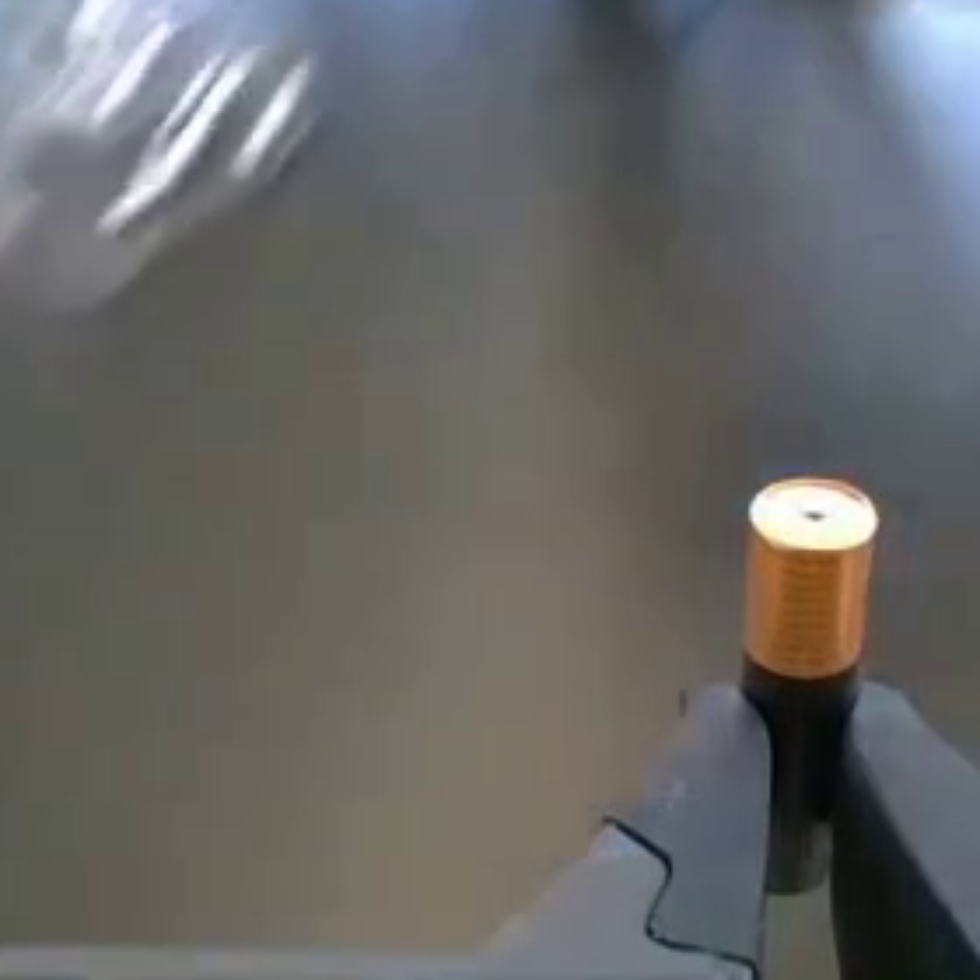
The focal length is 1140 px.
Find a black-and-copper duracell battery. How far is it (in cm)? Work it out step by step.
Position in the image: (810, 516)
Endpoints: (795, 891), (815, 482)
Span in pixels = sqrt((815 - 795)**2 + (891 - 482)**2) = 409 px
Physical span ~ 3.5 cm
Depth = focal length * physical span / span in pixels = 1140 * 3.5 / 409 = 9.8 cm
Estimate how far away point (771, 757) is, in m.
0.092
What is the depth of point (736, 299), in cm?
49.5
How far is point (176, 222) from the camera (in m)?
0.514
